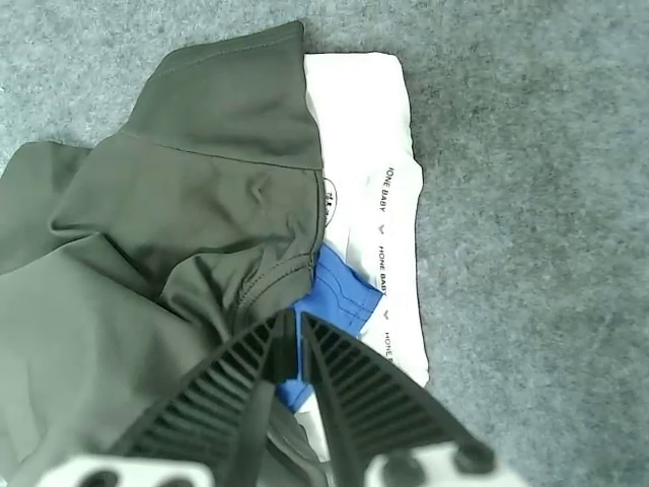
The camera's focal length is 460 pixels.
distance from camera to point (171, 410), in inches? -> 3.4 inches.
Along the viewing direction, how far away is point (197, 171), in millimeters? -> 257 millimeters.
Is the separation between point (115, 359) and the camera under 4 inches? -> No.
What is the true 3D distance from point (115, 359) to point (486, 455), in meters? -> 0.191 meters.
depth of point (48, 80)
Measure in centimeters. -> 30.0 centimeters.
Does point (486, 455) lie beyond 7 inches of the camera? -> No.
